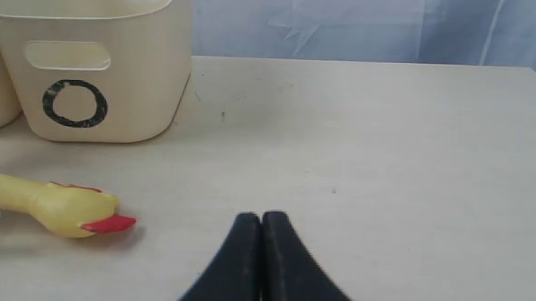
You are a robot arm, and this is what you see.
- Distance of the chicken near (71, 211) from the gripper fingertips (m)?
= 0.273
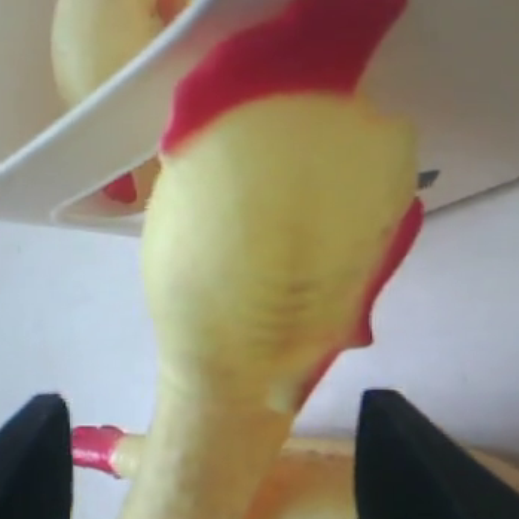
- Distance of the chicken near (283, 213) from the gripper fingertips (m)?
= 0.039
